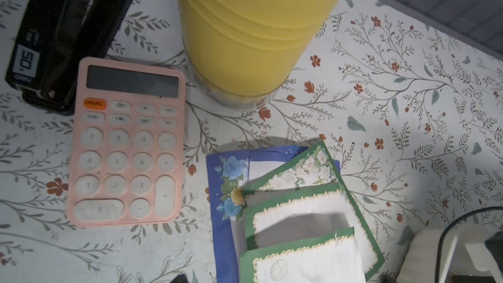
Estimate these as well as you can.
Prompt: What is the true length of the calculator, not its size in pixels?
[A] 13.8 cm
[B] 29.9 cm
Response: [A] 13.8 cm

Prompt: What is the depth value of the black stapler?
[A] 68.3 cm
[B] 17.1 cm
[C] 136.3 cm
[D] 34.2 cm
Response: [B] 17.1 cm

Prompt: Say the depth of the stationery paper at (x=298, y=277).
[A] 21.4 cm
[B] 10.2 cm
[C] 14.8 cm
Response: [A] 21.4 cm

Prompt: Find the distance between the calculator and the camera.
[A] 8.9 cm
[B] 19.2 cm
[C] 4.1 cm
[D] 1.9 cm
Response: [B] 19.2 cm

